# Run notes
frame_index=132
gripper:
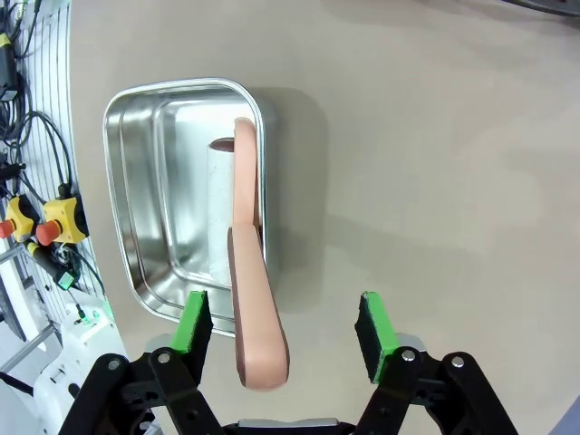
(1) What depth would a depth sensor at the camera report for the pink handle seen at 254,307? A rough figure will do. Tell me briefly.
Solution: Estimated at 5 inches.
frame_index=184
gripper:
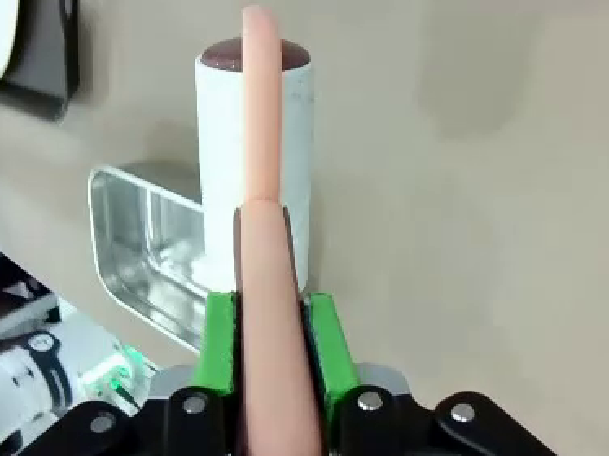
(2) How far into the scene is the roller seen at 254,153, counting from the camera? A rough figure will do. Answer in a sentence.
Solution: The camera is 7 inches from the roller seen at 254,153.
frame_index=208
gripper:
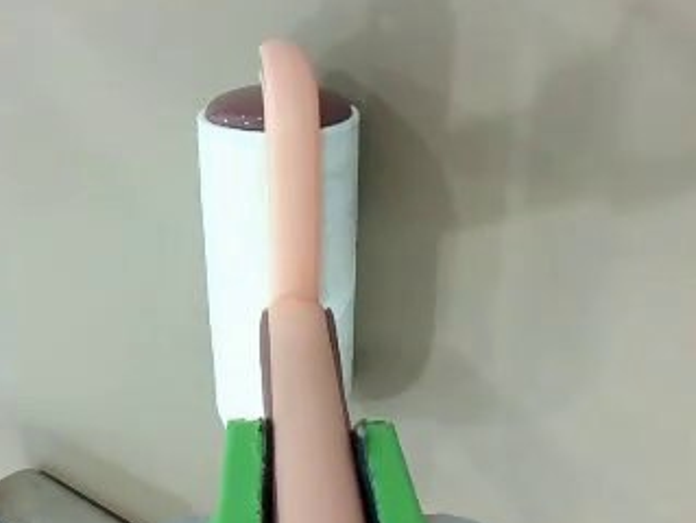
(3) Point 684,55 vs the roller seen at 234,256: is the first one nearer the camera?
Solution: yep
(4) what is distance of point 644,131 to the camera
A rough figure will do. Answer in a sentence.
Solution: It's roughly 7 inches from the lens.
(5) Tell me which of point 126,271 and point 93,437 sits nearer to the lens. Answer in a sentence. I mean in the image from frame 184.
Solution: Point 93,437 is closer.
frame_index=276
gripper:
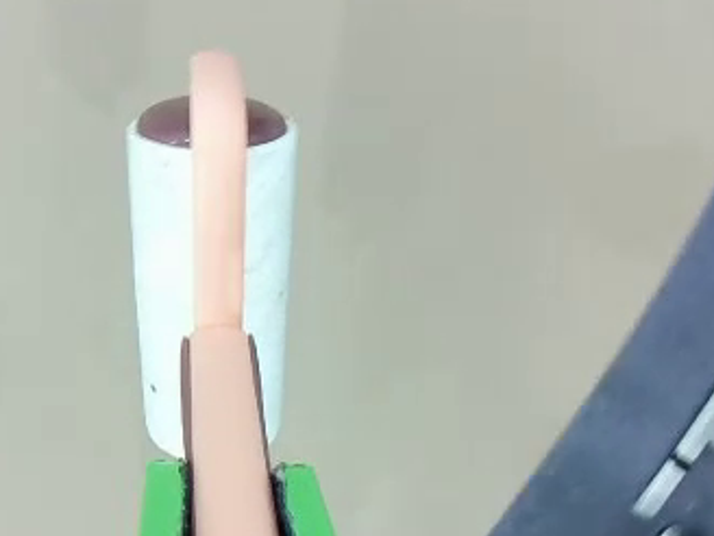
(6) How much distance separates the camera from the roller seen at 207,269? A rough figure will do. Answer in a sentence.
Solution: It's 7 inches away.
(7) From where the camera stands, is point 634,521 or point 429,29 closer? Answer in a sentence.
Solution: Point 429,29 is closer to the camera.
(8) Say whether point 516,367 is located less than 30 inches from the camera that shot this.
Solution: yep
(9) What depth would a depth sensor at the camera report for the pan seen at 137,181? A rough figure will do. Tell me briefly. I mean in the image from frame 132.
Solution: Approximately 10 inches.
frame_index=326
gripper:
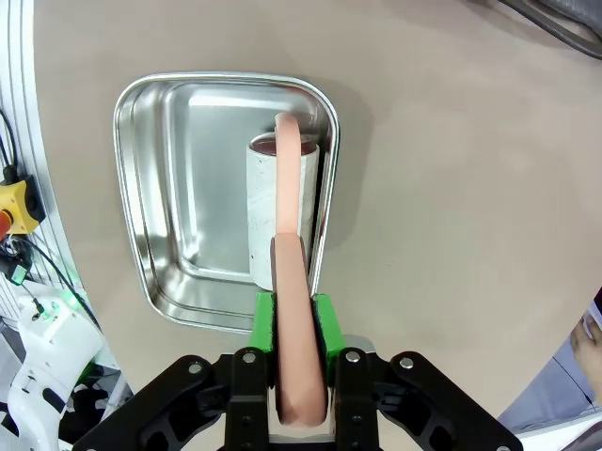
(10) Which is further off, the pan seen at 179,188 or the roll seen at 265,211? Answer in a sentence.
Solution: It's the pan.
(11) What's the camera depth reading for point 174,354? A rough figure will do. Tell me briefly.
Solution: 14 inches or so.
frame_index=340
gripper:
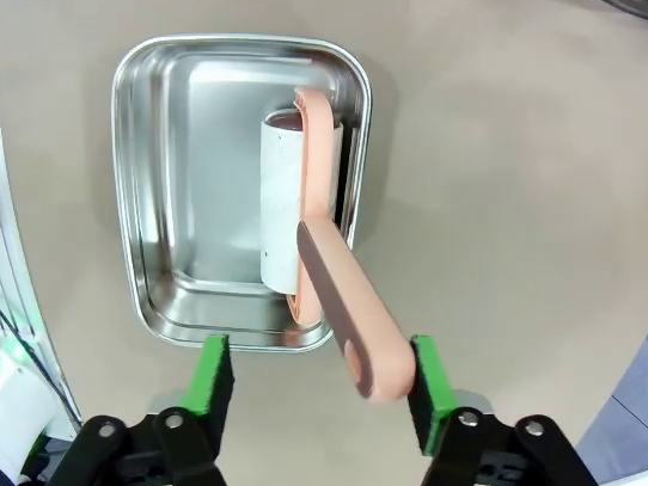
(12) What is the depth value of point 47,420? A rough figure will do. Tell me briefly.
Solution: Around 22 inches.
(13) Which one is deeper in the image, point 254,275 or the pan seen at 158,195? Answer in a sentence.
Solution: The more distant is point 254,275.
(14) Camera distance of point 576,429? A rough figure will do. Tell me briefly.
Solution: 17 inches from the camera.
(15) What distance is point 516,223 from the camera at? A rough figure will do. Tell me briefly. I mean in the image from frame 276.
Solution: 17 inches or so.
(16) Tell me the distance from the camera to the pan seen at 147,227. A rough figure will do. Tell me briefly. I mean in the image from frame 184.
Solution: Looks like 20 inches.
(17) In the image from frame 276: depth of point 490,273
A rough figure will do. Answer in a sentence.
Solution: The camera is 17 inches from point 490,273.
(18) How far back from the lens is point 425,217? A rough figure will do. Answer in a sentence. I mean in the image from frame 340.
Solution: The camera is 11 inches from point 425,217.
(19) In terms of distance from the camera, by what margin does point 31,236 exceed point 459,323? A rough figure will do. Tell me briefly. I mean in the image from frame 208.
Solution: 5 inches behind.
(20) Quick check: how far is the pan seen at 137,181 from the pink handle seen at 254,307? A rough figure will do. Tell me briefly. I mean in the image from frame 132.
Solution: Estimated: 7 inches.
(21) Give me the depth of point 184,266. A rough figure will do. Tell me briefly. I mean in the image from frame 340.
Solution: About 12 inches from the camera.
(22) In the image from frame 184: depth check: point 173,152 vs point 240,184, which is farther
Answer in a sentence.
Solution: That would be point 173,152.
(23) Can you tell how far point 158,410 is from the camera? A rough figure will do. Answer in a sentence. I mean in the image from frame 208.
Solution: Point 158,410 sits about 14 inches away.
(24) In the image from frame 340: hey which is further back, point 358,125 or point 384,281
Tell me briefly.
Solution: Point 384,281, by depth.
